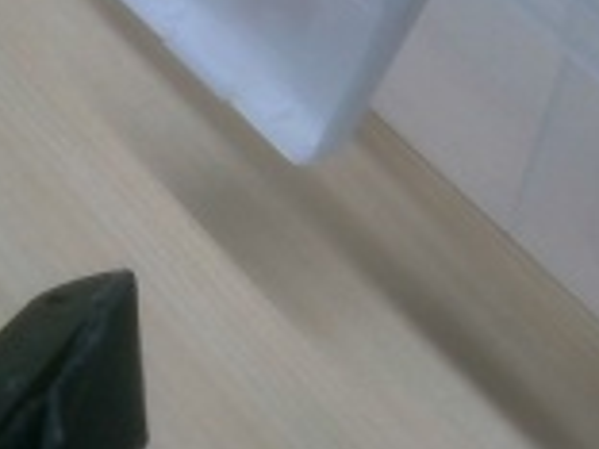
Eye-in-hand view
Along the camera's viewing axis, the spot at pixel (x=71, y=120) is 240 mm out.
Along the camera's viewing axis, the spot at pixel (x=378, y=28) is 152 mm out.
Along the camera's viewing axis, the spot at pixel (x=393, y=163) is 225 mm out.
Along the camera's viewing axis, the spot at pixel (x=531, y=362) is 201 mm out.
